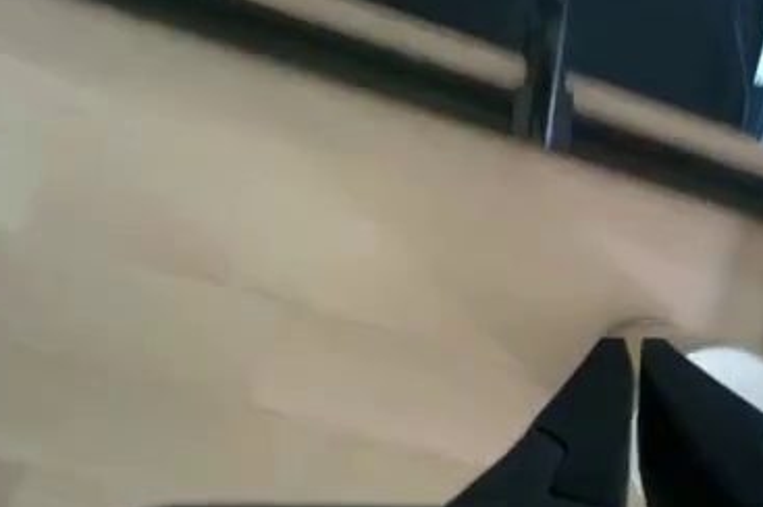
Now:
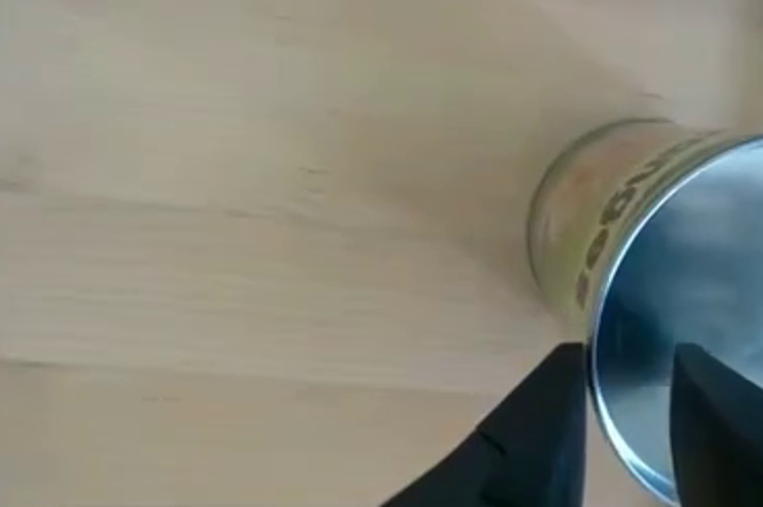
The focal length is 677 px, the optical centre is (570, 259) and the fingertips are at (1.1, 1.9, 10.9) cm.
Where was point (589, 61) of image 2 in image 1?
[631, 280]
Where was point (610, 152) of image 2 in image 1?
[635, 334]
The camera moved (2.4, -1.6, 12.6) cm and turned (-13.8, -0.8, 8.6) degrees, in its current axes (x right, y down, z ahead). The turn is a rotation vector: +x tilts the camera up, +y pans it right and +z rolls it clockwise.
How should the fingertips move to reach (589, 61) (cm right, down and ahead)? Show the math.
Same point in image 1: (631, 280)
Lens distortion: small
With the camera's turn undone = (631, 280) rotated by (13.8, 0.8, -8.6) degrees = (632, 105)
Disparity in y = 105 − 61 = 44 px
Pixels from centre = 105 − 259 = -154 px
Depth = (focal length × move down − pixels from centre × move ahead) ÷ disparity = (677 × (-1.6) − (-154) × 12.6) ÷ 44 = (-1083.2 − (-1940.4)) ÷ 44 = 857.2 ÷ 44 = 19.5 cm
Right of the camera = (x − centre x) × depth ÷ focal length = (589 − 570) × 19.5 ÷ 677 = 0.5 cm
Down from the camera = (y − centre y) × depth ÷ focal length = (61 − 259) × 19.5 ÷ 677 = -5.7 cm
Offset = (right, down, depth) − fingertips = (0.5, -5.7, 19.5) − (1.1, 1.9, 10.9) = (-0.6, -7.6, 8.6) cm
Between the fingers? no
